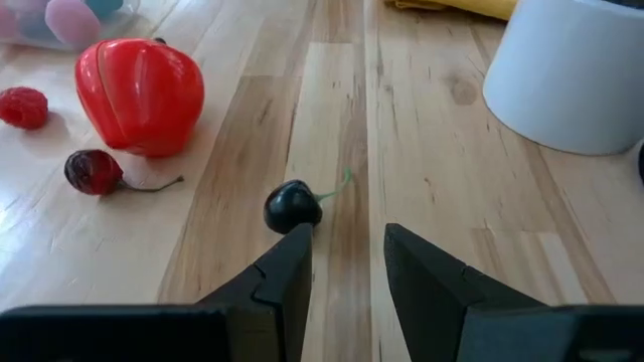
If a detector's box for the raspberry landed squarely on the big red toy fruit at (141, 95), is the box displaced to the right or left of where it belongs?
right
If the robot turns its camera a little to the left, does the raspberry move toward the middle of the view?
yes
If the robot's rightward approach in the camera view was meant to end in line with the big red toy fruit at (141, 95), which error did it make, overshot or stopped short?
overshot
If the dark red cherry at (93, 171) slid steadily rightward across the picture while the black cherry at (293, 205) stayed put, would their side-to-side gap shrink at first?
yes
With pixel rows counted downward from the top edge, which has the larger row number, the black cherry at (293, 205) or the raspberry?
the black cherry
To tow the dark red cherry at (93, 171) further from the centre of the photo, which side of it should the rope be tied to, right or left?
left
